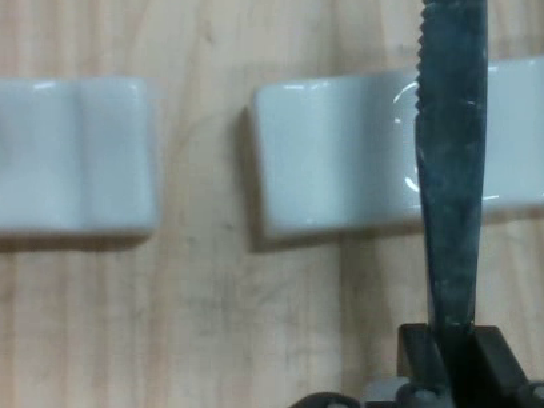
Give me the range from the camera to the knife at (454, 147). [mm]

166mm

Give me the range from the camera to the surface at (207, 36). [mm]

260mm

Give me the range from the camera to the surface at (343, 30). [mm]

262mm

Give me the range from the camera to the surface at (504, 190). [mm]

241mm

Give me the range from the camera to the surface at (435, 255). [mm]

168mm

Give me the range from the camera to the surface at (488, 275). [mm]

249mm

